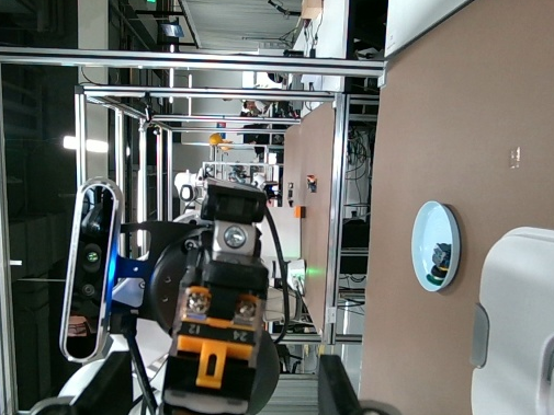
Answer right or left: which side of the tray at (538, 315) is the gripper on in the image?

left

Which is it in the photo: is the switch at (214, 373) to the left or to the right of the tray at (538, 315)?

left

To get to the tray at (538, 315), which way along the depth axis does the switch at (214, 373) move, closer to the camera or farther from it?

farther

